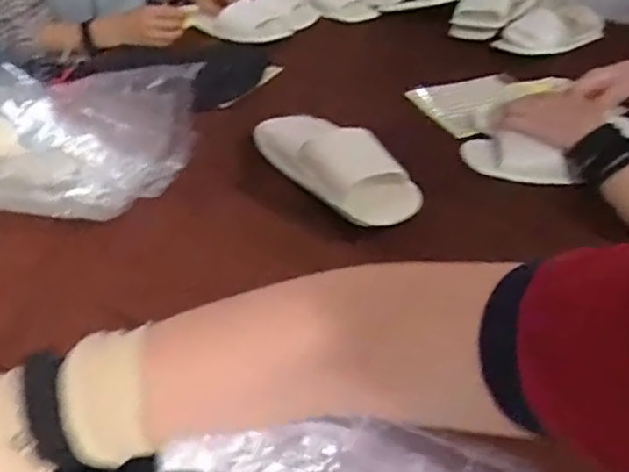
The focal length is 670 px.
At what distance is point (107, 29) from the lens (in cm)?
119.8

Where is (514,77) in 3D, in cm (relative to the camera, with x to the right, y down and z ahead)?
(34.9, -27.7, 118.8)

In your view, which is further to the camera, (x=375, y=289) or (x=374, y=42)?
(x=374, y=42)

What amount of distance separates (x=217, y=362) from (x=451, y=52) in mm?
1084

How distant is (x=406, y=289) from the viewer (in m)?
0.35

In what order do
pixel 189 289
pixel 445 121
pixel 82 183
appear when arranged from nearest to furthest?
1. pixel 189 289
2. pixel 82 183
3. pixel 445 121

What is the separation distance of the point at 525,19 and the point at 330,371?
1.09 metres

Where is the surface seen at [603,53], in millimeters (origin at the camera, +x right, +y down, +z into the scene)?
(589, -372, 1398)

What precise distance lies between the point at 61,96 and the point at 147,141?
0.718 feet

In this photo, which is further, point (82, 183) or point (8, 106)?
point (8, 106)

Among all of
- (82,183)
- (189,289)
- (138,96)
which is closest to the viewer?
(189,289)

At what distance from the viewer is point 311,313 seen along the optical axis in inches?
14.26

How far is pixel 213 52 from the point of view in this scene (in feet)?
3.92

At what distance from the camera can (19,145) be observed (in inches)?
35.39

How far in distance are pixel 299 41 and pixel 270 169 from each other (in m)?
0.43

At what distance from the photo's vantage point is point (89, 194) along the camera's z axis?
79.8 centimetres

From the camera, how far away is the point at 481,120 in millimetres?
1053

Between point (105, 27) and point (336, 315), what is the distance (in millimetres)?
1016

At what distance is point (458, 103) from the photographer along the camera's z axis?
1121mm

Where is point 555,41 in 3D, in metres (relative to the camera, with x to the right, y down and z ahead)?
(0.441, -0.356, 1.248)

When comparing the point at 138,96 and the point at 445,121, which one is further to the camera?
the point at 445,121

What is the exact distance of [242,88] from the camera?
120.7 centimetres

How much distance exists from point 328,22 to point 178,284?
2.551 ft
